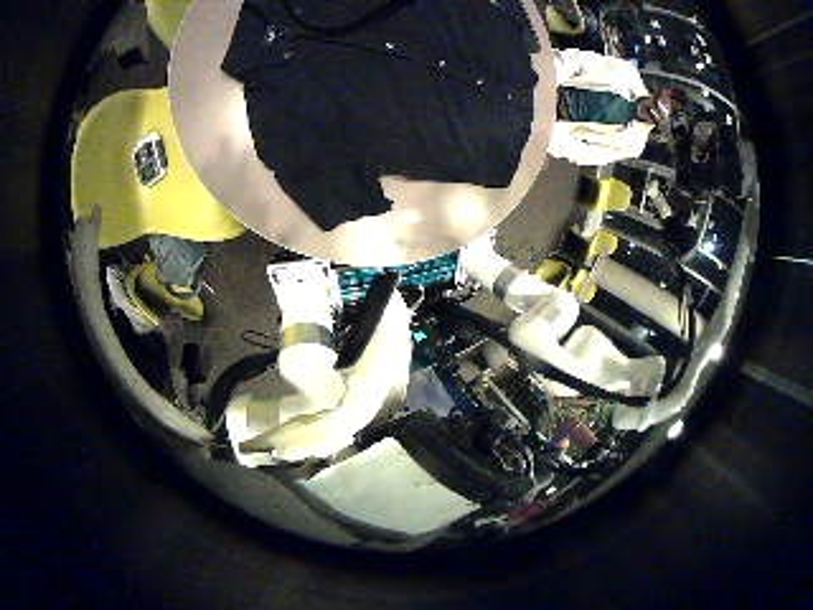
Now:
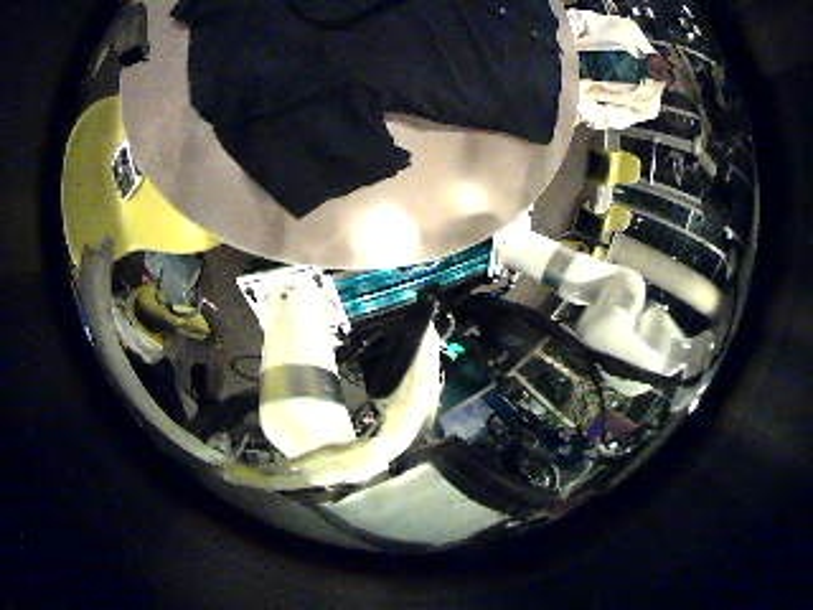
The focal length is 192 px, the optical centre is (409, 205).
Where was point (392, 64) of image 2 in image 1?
[388, 141]
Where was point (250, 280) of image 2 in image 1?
[278, 267]
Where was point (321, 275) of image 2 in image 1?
[328, 268]
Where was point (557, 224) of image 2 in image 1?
[544, 245]
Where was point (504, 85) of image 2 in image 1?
[470, 146]
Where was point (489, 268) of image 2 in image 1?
[455, 276]
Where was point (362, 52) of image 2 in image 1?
[370, 132]
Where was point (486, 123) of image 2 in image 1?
[452, 178]
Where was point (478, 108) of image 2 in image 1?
[445, 167]
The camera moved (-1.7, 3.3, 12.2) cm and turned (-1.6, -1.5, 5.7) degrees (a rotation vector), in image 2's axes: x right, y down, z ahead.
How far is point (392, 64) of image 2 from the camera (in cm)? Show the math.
Same point in image 1: (388, 141)
Lens distortion: too large to triangulate
Depth by eye: about 15.7 cm
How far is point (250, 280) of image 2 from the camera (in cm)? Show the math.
Same point in image 1: (278, 267)
Lens distortion: too large to triangulate
Depth by eye: about 20.5 cm
